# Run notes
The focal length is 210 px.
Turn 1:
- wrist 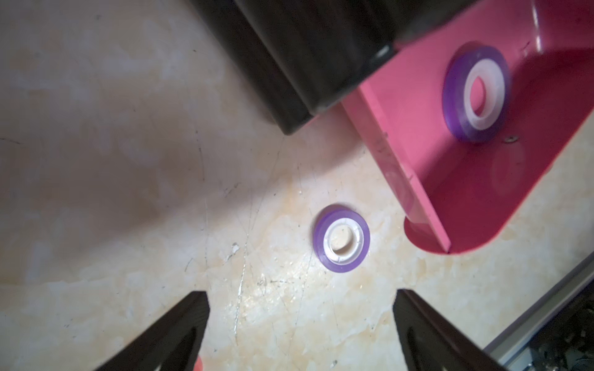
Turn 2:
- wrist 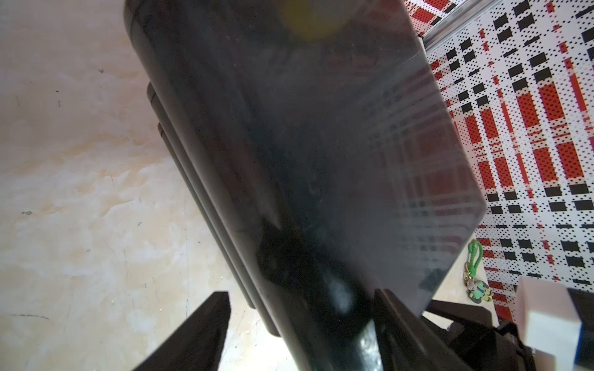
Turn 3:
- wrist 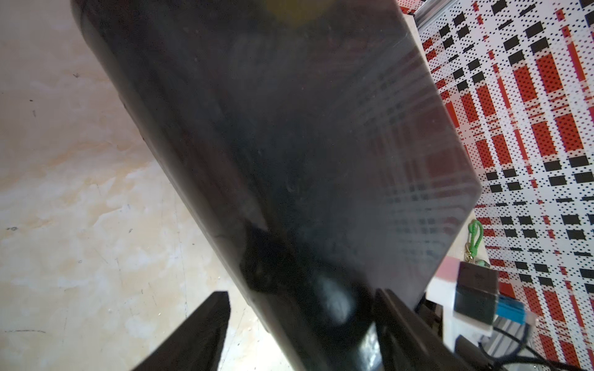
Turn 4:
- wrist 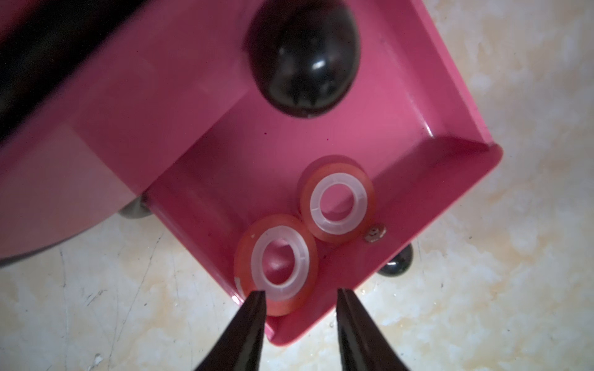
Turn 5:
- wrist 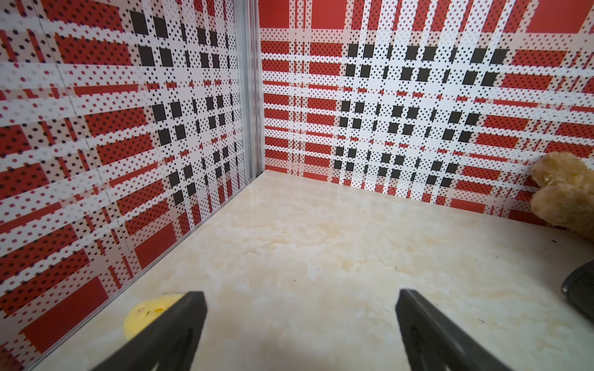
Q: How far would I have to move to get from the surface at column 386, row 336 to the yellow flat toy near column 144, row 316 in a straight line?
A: 24.2 cm
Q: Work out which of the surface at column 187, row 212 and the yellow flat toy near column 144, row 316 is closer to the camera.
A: The yellow flat toy near column 144, row 316
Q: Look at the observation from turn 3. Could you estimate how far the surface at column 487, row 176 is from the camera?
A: 53.2 cm
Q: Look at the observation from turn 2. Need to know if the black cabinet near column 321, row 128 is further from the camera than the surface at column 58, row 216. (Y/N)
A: N
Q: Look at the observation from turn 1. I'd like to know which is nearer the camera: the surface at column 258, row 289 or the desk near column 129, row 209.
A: The desk near column 129, row 209
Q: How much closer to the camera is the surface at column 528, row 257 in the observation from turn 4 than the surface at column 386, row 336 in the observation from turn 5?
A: 4.2 cm
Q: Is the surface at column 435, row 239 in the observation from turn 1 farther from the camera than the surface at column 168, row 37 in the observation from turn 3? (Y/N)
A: Y
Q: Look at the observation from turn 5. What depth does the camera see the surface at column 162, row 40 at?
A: 28.2 cm
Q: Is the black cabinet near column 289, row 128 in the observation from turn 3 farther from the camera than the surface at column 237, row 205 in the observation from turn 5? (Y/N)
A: N
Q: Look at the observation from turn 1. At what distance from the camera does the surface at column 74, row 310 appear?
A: 13.8 cm
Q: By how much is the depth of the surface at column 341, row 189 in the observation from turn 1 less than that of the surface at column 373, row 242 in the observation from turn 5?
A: 14.4 cm
